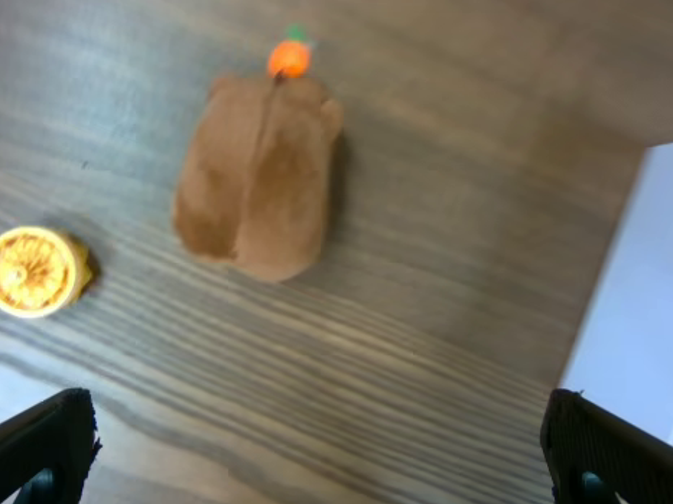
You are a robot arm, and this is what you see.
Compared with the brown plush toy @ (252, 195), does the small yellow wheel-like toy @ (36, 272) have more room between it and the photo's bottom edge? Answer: no
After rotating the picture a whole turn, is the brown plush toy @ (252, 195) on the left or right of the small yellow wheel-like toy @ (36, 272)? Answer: right
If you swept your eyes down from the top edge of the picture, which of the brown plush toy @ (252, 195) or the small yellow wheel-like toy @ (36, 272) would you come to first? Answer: the brown plush toy
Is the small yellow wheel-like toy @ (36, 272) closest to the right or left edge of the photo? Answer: left
